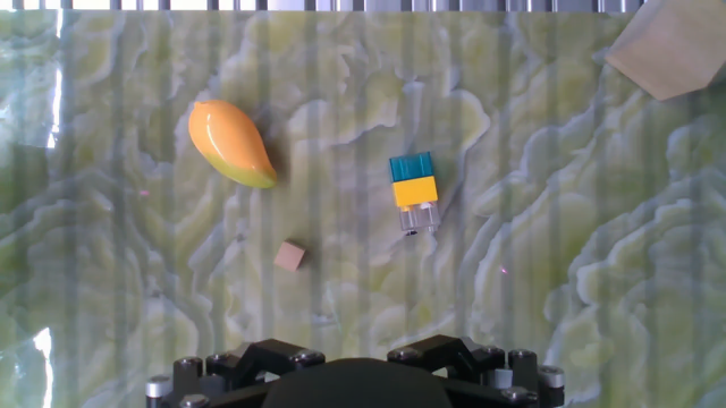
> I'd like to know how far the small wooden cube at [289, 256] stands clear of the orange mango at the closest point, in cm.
About 4.4cm.
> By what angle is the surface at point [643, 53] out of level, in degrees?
About 89 deg.
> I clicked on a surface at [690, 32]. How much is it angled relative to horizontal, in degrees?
About 6 deg.
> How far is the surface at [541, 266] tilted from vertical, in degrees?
About 90 deg.
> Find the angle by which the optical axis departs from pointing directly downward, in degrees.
About 1 deg.
